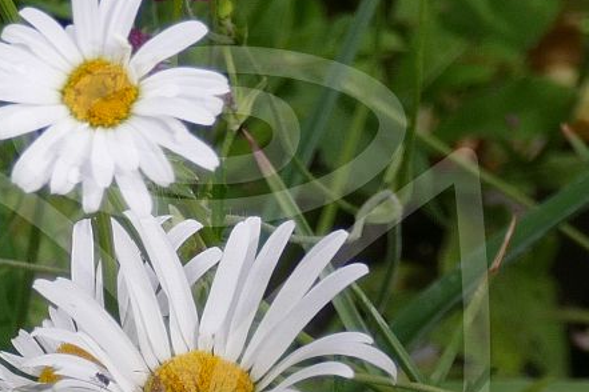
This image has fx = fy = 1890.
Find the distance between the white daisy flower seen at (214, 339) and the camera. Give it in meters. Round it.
0.33 meters from the camera.

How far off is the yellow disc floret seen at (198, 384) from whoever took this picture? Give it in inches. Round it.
It's roughly 12 inches from the lens.

